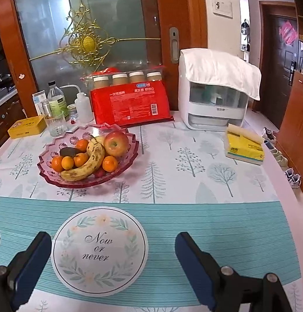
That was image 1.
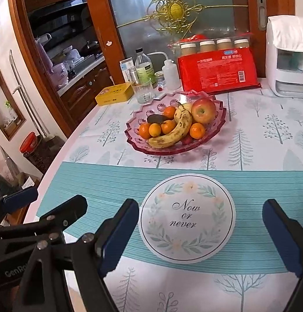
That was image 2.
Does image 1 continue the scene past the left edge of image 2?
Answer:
no
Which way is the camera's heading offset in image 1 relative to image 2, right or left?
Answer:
right
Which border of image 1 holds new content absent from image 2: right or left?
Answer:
right
